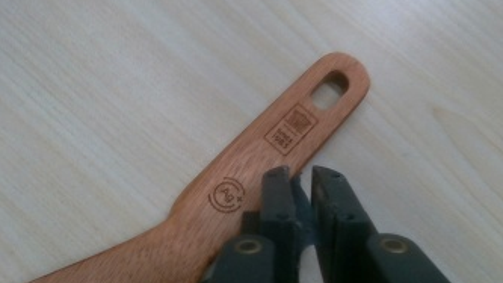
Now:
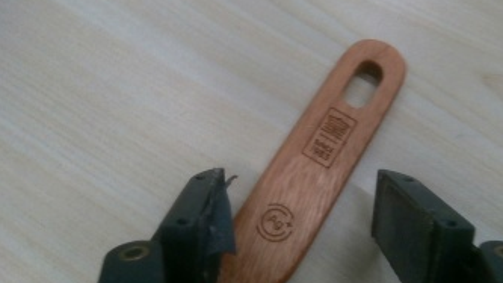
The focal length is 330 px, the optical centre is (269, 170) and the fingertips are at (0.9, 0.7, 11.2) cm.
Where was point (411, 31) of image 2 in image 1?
[380, 56]
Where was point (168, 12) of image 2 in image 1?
out of view
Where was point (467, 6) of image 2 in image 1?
[431, 47]
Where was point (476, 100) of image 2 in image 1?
[424, 127]
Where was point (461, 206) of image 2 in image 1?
[395, 215]
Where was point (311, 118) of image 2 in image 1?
[278, 110]
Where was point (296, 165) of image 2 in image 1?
[256, 148]
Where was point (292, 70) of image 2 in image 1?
[269, 64]
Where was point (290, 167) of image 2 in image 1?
[250, 148]
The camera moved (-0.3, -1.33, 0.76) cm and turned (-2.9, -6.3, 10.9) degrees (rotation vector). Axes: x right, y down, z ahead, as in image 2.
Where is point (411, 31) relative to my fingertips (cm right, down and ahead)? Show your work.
Match in image 1: (380, 56)
Lens distortion: small
Corrected for the turn = (380, 56) rotated by (2.9, 6.3, -10.9) degrees = (398, 8)
Parallax in y = 8 - 31 = -23 px
Pixels from centre = 8 - 170 = -162 px
Depth = (focal length * move down - pixels from centre * move ahead) / parallax = (330 * (-1.33) - (-162) * 0.76) / (-23) = (-438.9 - (-123.12)) / (-23) = -315.78 / (-23) = 13.7 cm
Right of the camera = (x - centre x) * depth / focal length = (411 - 269) * 13.7 / 330 = 5.9 cm
Down from the camera = (y - centre y) * depth / focal length = (31 - 170) * 13.7 / 330 = -5.8 cm
Offset = (right, down, depth) - fingertips = (5.9, -5.8, 13.7) - (0.9, 0.7, 11.2) = (5.0, -6.5, 2.5) cm
Between the fingers? no
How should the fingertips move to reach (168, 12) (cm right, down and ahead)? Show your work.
Match in image 1: out of view, so can't triangulate
Depth by eye: about 13.9 cm
Right of the camera = (x - centre x) * depth / focal length = (168 - 269) * 13.9 / 330 = -4.3 cm
Down from the camera = (y - centre y) * depth / focal length = (12 - 170) * 13.9 / 330 = -6.7 cm
Offset = (right, down, depth) - fingertips = (-4.3, -6.7, 13.9) - (0.9, 0.7, 11.2) = (-5.2, -7.4, 2.7) cm
Between the fingers? no
